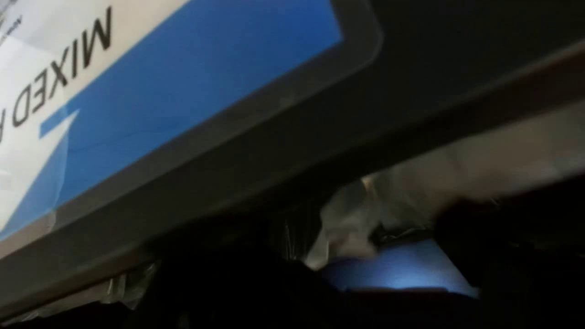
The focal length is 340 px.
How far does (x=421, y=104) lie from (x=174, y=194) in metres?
0.067

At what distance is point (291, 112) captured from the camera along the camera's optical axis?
80mm

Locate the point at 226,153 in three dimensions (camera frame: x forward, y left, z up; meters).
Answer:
(0.087, 0.017, 0.003)

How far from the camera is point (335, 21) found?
78 mm

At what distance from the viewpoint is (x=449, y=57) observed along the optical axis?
0.065m

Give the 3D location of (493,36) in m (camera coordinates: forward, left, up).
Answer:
(0.062, -0.037, 0.024)

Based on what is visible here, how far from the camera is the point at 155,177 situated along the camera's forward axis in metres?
0.097

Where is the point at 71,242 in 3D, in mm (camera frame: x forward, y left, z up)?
(112, 74, -25)

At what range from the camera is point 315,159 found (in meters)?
0.075

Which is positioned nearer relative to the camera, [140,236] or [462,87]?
[462,87]

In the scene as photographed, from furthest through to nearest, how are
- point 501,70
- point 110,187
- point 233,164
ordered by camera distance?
point 110,187 → point 233,164 → point 501,70

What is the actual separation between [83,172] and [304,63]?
3.41 inches

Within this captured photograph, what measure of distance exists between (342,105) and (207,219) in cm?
4.6

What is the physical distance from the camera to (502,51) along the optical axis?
6.1 cm

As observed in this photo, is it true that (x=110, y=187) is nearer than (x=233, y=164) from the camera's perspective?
No

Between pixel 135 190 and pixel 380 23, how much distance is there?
0.266ft

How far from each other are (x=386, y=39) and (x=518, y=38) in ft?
0.078

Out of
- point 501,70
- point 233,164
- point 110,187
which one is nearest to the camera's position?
point 501,70

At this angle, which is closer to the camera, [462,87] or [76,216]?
[462,87]

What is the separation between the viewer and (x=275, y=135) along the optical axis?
8.1 cm

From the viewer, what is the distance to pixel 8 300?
0.127 meters

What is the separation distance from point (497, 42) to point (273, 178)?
0.173 feet

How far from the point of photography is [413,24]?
6.9cm
